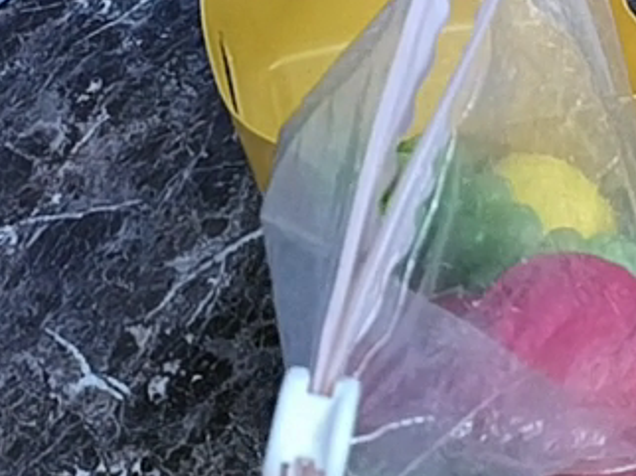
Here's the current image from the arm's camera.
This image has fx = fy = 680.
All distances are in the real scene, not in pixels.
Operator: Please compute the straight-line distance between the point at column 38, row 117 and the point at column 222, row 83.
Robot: 22.7 cm
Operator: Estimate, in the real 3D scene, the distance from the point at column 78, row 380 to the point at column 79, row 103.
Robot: 22.6 cm
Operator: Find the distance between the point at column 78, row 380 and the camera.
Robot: 37.3 cm
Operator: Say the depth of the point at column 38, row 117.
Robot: 48.7 cm
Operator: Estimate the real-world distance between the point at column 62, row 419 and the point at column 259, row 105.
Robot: 24.9 cm
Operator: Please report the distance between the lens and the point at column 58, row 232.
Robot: 42.9 cm
